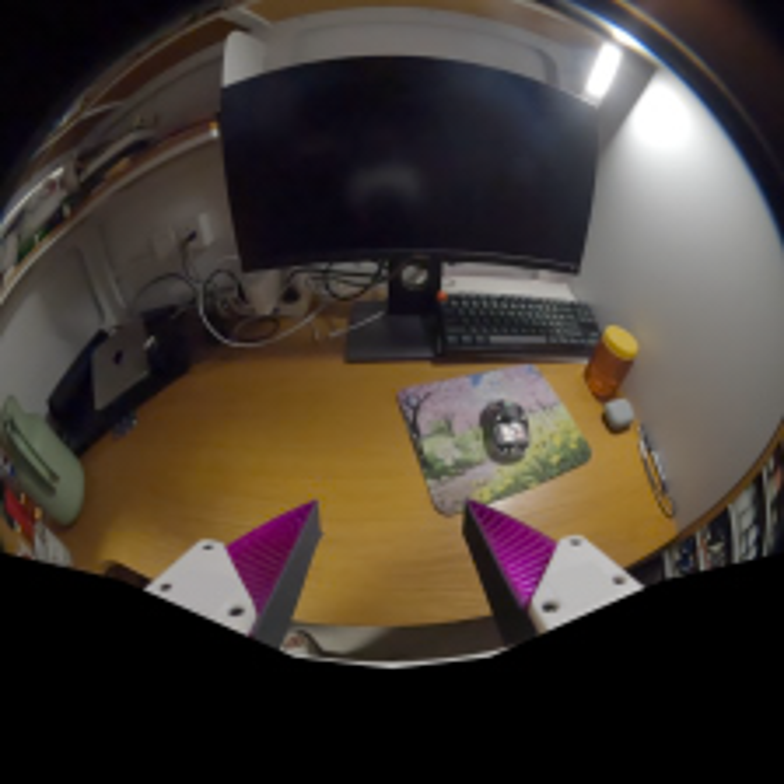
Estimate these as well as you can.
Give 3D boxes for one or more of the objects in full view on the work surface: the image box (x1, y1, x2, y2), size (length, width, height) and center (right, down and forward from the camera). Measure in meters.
1. floral mouse pad: [399, 364, 592, 514]; [0.265, 0.210, 0.041]; [0.160, 0.043, 0.427] m

